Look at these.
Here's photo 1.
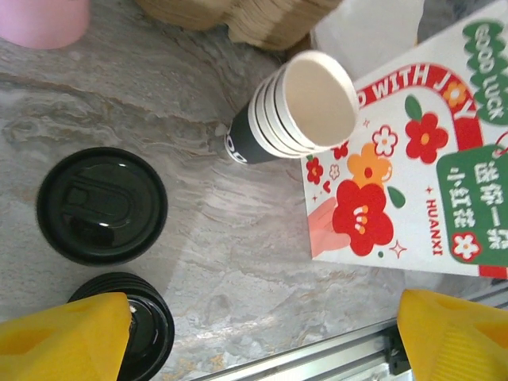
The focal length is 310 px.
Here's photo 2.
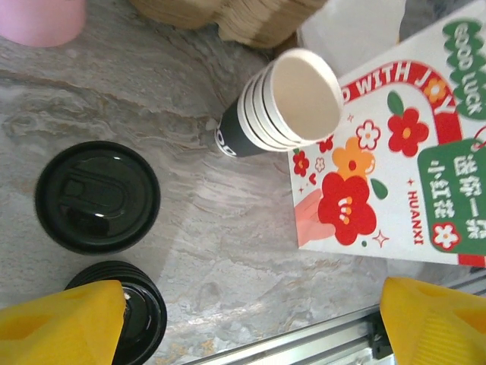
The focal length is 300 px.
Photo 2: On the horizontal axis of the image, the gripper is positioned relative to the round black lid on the right.
